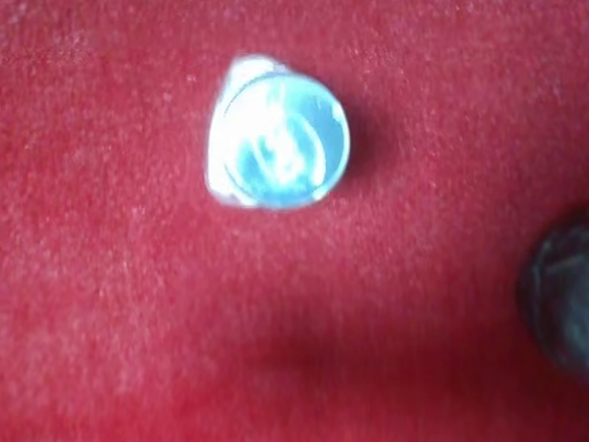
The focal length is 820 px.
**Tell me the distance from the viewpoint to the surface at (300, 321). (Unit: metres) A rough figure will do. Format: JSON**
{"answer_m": 0.29}

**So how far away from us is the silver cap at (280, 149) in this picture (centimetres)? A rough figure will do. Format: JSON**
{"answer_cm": 19}

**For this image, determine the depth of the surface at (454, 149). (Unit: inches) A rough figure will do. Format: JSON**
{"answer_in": 11}

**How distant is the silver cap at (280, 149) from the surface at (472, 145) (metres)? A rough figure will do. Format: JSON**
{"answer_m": 0.11}

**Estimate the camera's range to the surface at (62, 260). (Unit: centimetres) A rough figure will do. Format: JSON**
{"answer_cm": 27}

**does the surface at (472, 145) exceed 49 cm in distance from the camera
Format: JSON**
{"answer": false}

